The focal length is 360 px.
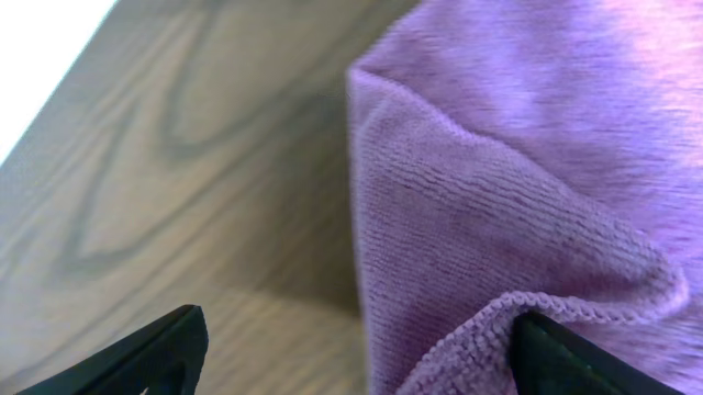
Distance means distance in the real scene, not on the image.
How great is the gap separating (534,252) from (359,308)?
6.3 centimetres

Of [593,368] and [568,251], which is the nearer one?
[593,368]

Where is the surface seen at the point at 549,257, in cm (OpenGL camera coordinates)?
(5.5, -1.7, -9.9)

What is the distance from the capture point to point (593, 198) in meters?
0.102

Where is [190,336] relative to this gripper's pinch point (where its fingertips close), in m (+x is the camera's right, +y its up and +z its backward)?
(-0.040, -0.001, 0.007)

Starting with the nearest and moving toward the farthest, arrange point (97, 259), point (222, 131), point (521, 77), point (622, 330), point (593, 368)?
point (593, 368) → point (622, 330) → point (521, 77) → point (222, 131) → point (97, 259)

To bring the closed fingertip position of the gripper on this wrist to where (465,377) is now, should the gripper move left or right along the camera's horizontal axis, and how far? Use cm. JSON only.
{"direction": "right", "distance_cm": 3.1}

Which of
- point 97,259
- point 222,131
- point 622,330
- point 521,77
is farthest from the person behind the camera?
point 97,259

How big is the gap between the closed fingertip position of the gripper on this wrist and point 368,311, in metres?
0.025

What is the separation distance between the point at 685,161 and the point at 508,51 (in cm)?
5.9

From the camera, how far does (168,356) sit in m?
0.078

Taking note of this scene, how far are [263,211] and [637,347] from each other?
0.132 metres

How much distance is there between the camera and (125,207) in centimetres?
18.5

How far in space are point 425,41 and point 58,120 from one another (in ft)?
0.741

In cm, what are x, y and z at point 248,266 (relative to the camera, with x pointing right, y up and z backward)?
(-4.5, -2.9, -15.2)

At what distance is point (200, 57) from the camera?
0.579ft

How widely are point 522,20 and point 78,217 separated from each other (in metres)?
0.236

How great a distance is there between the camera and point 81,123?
8.18 inches

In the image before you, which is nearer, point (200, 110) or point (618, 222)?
point (618, 222)

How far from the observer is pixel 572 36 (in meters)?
0.108

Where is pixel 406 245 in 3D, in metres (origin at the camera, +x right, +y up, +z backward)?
(0.017, -0.015, -0.116)

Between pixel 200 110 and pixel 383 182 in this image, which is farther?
pixel 200 110

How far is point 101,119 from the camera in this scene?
0.201m

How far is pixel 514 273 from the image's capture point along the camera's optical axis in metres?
0.104

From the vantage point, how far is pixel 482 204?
0.349 feet

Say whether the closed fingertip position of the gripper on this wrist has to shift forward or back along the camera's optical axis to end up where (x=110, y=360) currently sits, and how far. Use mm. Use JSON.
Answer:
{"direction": "back", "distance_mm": 32}

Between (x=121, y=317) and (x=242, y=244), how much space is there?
83mm
